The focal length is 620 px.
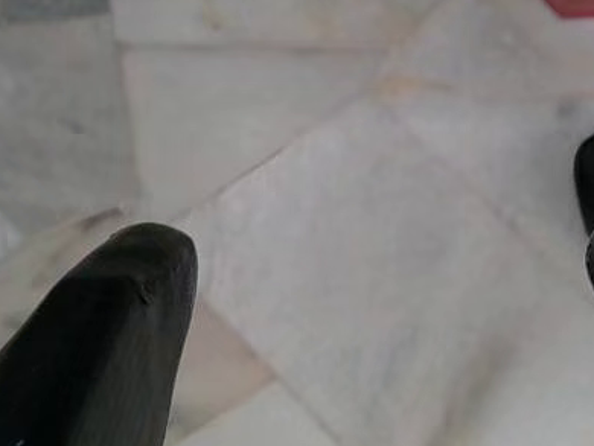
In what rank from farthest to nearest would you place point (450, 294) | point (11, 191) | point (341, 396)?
1. point (11, 191)
2. point (341, 396)
3. point (450, 294)

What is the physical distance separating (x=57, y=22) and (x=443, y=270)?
545mm

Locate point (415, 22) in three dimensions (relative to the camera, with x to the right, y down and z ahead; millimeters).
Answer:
(119, -202, 605)

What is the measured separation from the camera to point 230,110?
0.690m

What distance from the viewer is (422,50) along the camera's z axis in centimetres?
60.6

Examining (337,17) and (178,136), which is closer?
(337,17)

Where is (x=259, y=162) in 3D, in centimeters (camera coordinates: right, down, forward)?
(-4.0, -6.7, 68.5)

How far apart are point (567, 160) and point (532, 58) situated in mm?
105

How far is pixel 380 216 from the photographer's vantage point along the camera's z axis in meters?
0.645

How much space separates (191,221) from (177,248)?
641mm

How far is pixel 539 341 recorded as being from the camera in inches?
23.73

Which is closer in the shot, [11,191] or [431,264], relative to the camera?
[431,264]

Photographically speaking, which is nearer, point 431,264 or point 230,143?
point 431,264

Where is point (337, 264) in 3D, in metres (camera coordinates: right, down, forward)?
(0.045, 0.045, 0.669)

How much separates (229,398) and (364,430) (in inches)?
6.54

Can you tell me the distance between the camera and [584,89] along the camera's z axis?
560 millimetres

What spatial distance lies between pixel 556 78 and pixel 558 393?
0.314m

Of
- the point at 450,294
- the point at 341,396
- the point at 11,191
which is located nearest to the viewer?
the point at 450,294

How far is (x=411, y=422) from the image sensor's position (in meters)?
0.661

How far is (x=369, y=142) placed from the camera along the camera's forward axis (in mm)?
638

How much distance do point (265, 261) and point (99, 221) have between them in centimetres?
22.5

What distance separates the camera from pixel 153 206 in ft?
2.443

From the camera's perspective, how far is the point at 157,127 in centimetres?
72.6
